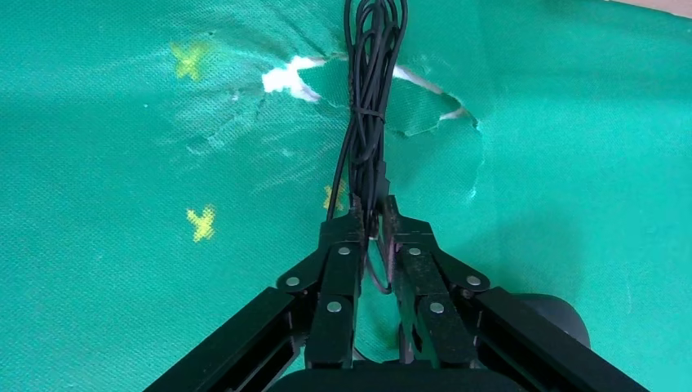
[request] Okay, how far behind the point at column 166, row 96 does the point at column 664, row 121 sit? Give it in inches. A rough figure will do. Number only.
[reply] 3
[request] Okay, how far behind the point at column 300, row 95 does the point at column 629, row 289 sit? Give it in inches. A rough figure will do. Number only.
[reply] 2
[request] Find the distance between the point at column 613, row 121 and the camera. Give it in inches. A rough figure will do. Number only.
[reply] 8
[request] Distance of the point at column 570, row 153 from camera < 10 in?
[reply] Yes.
